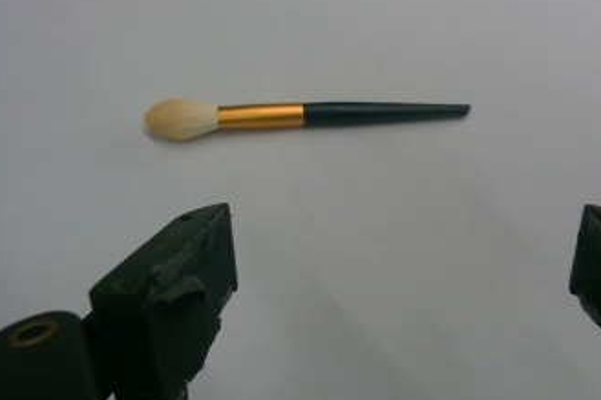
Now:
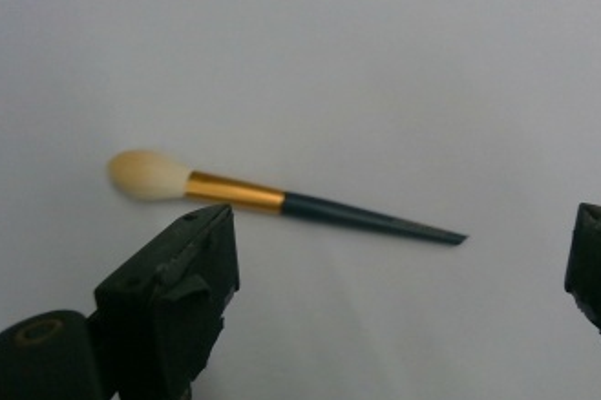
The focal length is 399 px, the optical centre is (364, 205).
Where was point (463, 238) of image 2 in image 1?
[467, 107]
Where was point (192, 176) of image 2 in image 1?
[220, 109]
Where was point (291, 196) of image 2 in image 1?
[309, 105]
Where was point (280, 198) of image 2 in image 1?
[301, 108]
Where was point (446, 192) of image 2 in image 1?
[437, 84]
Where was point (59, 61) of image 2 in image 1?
[81, 68]
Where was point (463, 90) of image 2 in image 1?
[418, 16]
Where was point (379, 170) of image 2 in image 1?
[374, 82]
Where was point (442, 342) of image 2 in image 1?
[485, 189]
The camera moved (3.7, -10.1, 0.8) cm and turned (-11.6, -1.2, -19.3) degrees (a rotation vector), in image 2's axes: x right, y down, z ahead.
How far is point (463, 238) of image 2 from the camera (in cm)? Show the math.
In image 1: (467, 107)
Lens distortion: small
Corrected for the turn = (467, 107) rotated by (11.6, 1.2, 19.3) degrees = (525, 62)
Parallax in y = 62 - 238 = -176 px
Pixels from centre = 62 - 205 = -143 px
Depth = (focal length * move down - pixels from centre * move ahead) / parallax = (399 * (-10.1) - (-143) * 0.8) / (-176) = (-4029.9 - (-114.4)) / (-176) = -3915.5 / (-176) = 22.2 cm
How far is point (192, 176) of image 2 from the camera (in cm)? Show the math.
In image 1: (220, 109)
Lens distortion: small
Corrected for the turn = (220, 109) rotated by (11.6, 1.2, 19.3) degrees = (274, -26)
Parallax in y = -26 - 176 = -202 px
Pixels from centre = -26 - 205 = -231 px
Depth = (focal length * move down - pixels from centre * move ahead) / parallax = (399 * (-10.1) - (-231) * 0.8) / (-202) = (-4029.9 - (-184.8)) / (-202) = -3845.1 / (-202) = 19.0 cm
